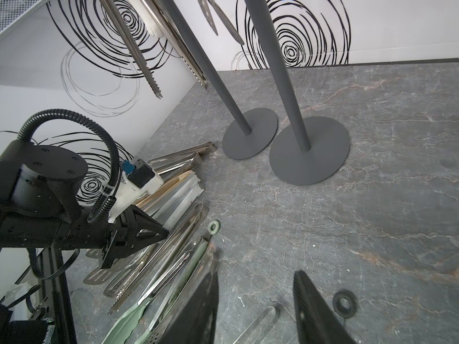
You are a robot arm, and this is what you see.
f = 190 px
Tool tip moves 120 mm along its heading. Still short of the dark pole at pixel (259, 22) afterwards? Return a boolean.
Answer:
True
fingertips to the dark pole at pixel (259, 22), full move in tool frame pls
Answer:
3 mm right, 126 mm up, 170 mm forward
